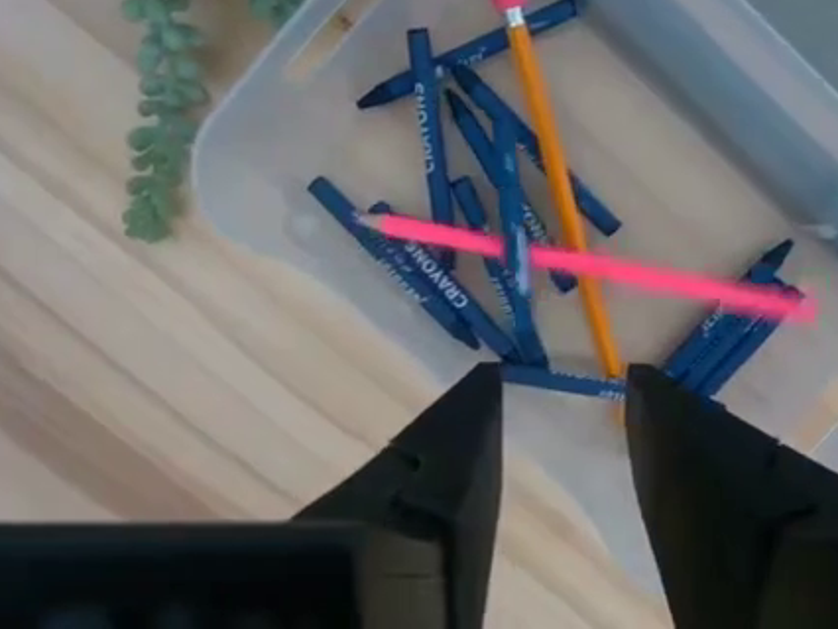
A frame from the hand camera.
To reach the pink stick seen at 634,274 from the image centre, should the gripper move away from or towards the image's left edge?

Away from

Which side of the image centre has room free of the pink stick seen at 634,274, right or left?

Left

Sorting detections by x ascending, would the orange pencil seen at 555,156 come before or after an object sitting exactly at the image centre?

After

